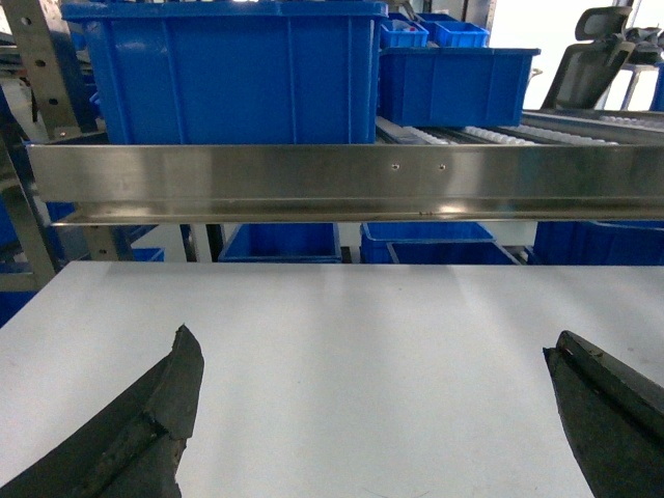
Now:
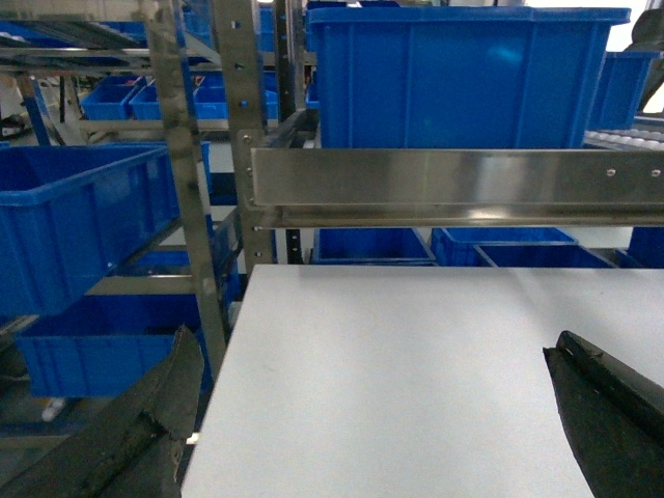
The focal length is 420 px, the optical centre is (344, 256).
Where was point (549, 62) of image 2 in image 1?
[311, 56]
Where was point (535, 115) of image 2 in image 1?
[309, 110]
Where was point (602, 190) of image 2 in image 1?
[389, 186]
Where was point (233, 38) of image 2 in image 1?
[28, 35]
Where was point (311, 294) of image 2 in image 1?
[108, 290]
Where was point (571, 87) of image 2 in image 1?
[339, 82]
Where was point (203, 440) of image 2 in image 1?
out of view
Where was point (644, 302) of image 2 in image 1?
[438, 299]
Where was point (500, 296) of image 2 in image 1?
[295, 292]
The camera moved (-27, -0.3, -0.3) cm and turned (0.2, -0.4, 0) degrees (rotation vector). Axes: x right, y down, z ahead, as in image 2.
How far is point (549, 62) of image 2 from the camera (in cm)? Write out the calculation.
Match in image 1: (311, 56)
Lens distortion: small
With the camera's turn undone = (311, 56) rotated by (-0.2, 0.4, 0) degrees = (314, 58)
Disparity in x = 314 - 549 = -235 px
Pixels from centre = 314 - 344 = -30 px
Depth = (focal length * move right - pixels from centre * move ahead) / disparity = (420 * (-27) - (-30) * (-0.3)) / (-235) = (-11340 - 9) / (-235) = -11349 / (-235) = 48.3 cm
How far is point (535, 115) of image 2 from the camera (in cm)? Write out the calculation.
Match in image 1: (309, 110)
Lens distortion: small
With the camera's turn undone = (309, 110) rotated by (-0.2, 0.4, 0) degrees = (312, 112)
Disparity in x = 312 - 535 = -223 px
Pixels from centre = 312 - 344 = -32 px
Depth = (focal length * move right - pixels from centre * move ahead) / disparity = (420 * (-27) - (-32) * (-0.3)) / (-223) = (-11340 - 9.6) / (-223) = -11349.6 / (-223) = 50.9 cm
